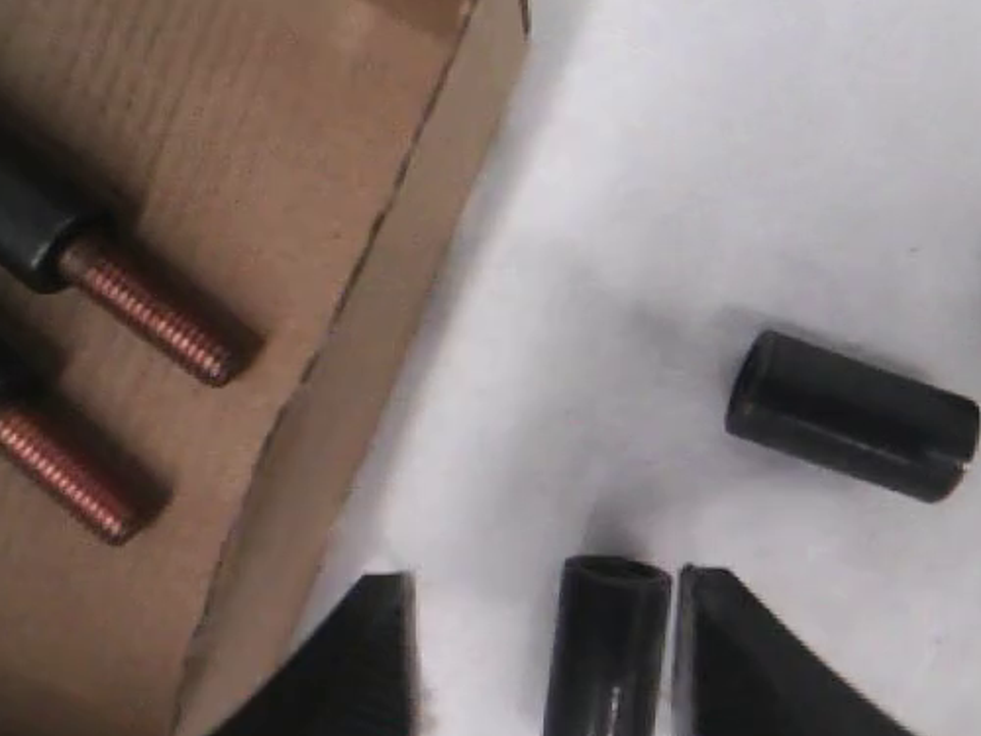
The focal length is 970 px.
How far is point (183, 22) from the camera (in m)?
0.161
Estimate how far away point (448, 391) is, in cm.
16.4
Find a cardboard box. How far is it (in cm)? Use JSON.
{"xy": [328, 371], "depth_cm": 12.3}
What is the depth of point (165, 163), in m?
0.161
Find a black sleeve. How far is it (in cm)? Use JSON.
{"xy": [607, 676], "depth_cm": 14.9}
